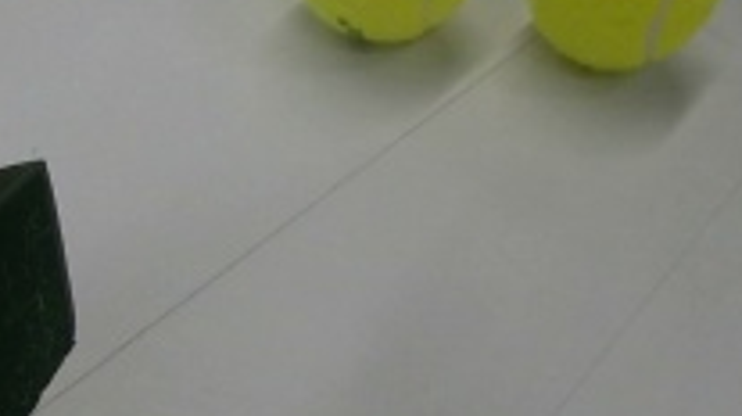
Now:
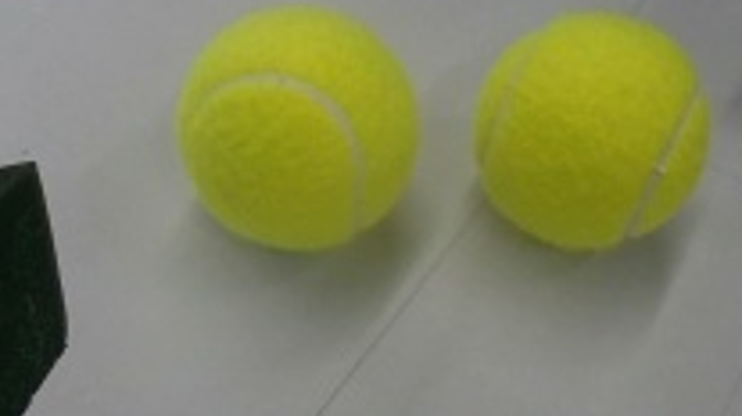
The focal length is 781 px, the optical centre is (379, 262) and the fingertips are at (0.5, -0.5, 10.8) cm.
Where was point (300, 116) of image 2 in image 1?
out of view
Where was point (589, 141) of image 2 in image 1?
out of view
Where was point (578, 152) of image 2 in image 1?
out of view
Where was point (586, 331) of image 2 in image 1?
[608, 134]
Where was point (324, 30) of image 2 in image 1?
out of view
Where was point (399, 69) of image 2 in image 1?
out of view
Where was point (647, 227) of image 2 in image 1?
[665, 41]
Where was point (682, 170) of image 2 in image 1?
out of view
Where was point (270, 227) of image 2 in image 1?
out of view
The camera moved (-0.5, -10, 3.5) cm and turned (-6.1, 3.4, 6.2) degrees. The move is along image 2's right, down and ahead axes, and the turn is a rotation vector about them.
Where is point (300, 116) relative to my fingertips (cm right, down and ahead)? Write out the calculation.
Same point in image 1: out of view, so can't triangulate
Depth: about 18.8 cm
Right of the camera = (x - centre x) * depth / focal length = (300 - 379) * 18.8 / 781 = -1.9 cm
Down from the camera = (y - centre y) * depth / focal length = (116 - 262) * 18.8 / 781 = -3.5 cm
From the fingertips = (right, down, depth) - fingertips = (-1.9, -3.5, 18.8) - (0.5, -0.5, 10.8) = (-2.4, -3.0, 8.0) cm
If I closed now, would that point be between the fingertips? no
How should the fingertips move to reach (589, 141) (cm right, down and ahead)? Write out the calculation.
Same point in image 1: out of view, so can't triangulate
Depth: about 19.7 cm
Right of the camera = (x - centre x) * depth / focal length = (589 - 379) * 19.7 / 781 = 5.3 cm
Down from the camera = (y - centre y) * depth / focal length = (141 - 262) * 19.7 / 781 = -3.1 cm
From the fingertips = (right, down, depth) - fingertips = (5.3, -3.1, 19.7) - (0.5, -0.5, 10.8) = (4.8, -2.6, 8.9) cm
If I closed now, would that point be between the fingertips? no
